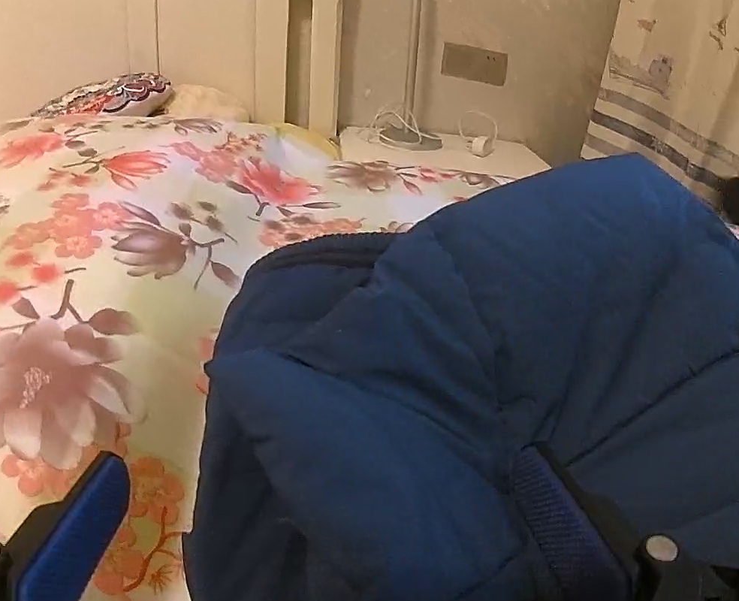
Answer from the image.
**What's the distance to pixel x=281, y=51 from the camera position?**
The depth is 96.3 centimeters.

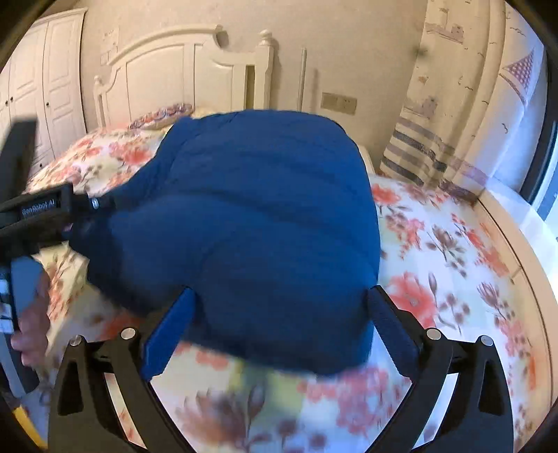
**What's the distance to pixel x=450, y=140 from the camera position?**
The depth is 43.8 centimeters.

